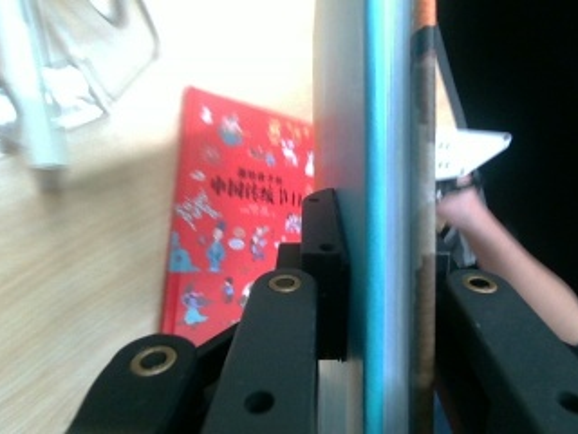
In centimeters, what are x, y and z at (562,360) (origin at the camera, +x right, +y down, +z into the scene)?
(3.9, 2.1, 5.3)

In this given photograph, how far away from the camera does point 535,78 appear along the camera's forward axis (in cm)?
99.4

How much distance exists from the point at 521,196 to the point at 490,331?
1218 millimetres

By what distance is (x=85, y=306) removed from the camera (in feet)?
1.105

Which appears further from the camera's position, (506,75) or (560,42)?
(506,75)

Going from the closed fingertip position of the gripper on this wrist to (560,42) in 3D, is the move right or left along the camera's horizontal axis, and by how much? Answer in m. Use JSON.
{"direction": "right", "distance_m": 0.663}

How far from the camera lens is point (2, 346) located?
0.305 metres

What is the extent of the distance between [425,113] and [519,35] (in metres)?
1.204

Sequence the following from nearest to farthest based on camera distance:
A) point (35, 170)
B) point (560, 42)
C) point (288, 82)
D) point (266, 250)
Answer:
1. point (35, 170)
2. point (266, 250)
3. point (288, 82)
4. point (560, 42)

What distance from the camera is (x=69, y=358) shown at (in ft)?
1.079

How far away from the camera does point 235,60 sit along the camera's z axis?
421 millimetres

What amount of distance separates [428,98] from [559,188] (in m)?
1.196

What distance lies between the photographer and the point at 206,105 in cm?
39.4

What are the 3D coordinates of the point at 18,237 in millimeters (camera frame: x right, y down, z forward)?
(-205, 16, 312)

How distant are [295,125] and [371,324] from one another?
1.322 feet

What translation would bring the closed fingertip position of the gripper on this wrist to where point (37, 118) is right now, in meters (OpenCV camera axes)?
(-0.143, -0.051, 0.093)

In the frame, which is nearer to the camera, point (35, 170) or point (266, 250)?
point (35, 170)

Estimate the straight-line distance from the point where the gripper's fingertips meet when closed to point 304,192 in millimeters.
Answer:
346

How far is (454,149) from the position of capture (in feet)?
1.327

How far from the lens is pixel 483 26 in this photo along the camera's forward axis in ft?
3.484

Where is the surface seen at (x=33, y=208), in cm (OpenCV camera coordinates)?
(-19.8, -0.6, 31.8)

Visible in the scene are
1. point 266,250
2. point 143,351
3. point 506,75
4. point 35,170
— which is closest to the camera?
point 143,351

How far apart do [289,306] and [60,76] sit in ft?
1.129

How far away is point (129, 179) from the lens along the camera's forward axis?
358mm

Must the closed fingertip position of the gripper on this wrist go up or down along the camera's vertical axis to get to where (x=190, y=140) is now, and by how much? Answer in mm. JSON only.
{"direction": "up", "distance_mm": 75}

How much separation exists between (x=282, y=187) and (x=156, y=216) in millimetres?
137

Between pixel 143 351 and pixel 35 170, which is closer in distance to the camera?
pixel 143 351
